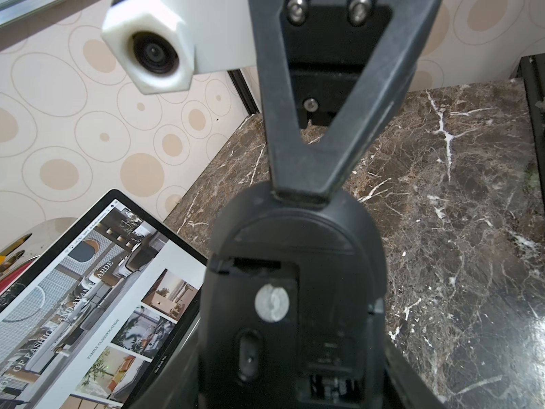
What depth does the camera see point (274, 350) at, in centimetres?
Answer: 6.2cm
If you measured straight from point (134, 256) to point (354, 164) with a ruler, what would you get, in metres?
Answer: 0.351m
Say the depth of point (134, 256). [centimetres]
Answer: 33.1cm
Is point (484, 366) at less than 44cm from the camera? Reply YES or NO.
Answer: YES
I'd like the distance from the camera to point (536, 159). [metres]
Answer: 0.297m
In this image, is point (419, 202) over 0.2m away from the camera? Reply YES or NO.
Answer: YES
